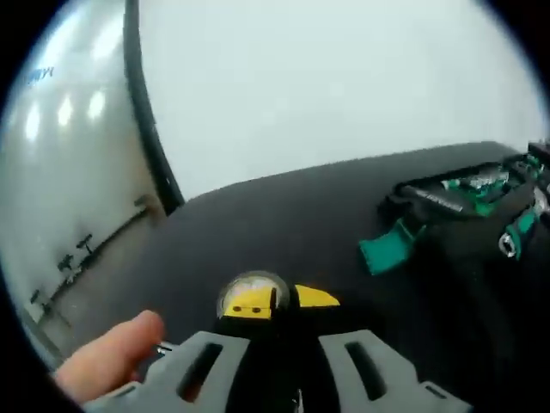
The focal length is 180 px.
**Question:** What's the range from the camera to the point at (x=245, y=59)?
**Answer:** 12.8in

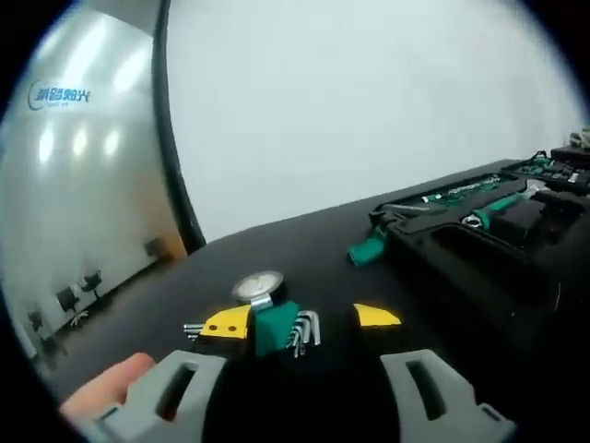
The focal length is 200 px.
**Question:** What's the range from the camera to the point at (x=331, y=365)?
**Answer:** 3.3in

